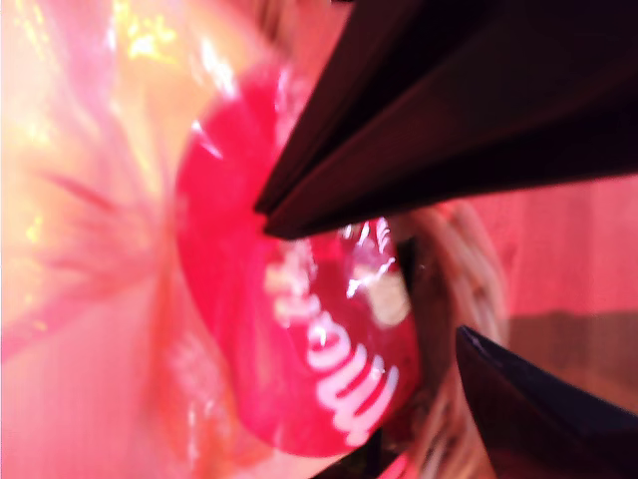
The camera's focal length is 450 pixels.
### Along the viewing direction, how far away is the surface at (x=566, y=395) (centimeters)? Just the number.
9.0

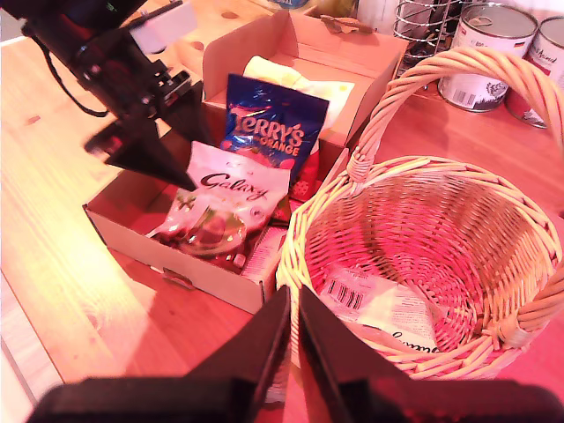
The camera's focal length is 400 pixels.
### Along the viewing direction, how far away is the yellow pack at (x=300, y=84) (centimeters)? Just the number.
43.0

